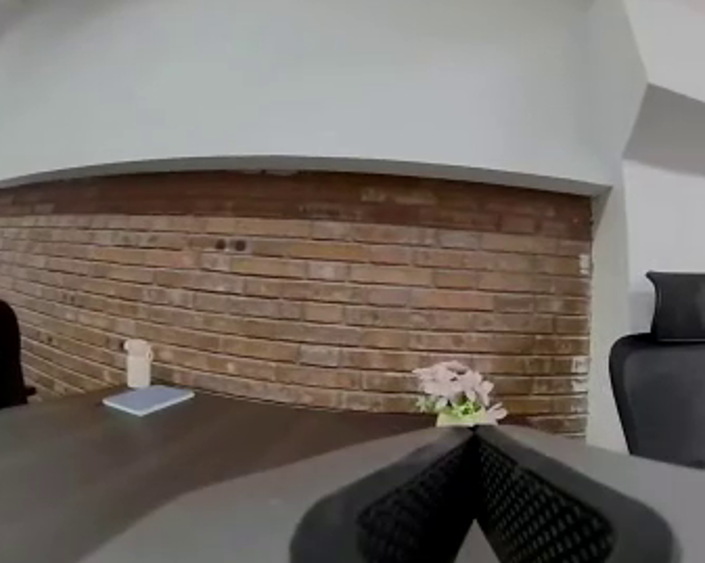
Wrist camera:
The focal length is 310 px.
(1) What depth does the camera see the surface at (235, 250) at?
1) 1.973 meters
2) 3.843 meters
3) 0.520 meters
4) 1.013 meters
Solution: 4
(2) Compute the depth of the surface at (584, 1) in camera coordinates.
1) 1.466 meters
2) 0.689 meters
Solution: 2
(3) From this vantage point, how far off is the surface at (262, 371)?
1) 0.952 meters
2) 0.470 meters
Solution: 1
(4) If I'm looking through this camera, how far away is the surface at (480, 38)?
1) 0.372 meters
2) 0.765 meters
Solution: 2
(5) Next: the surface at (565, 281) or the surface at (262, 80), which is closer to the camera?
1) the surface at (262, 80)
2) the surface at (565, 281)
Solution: 2
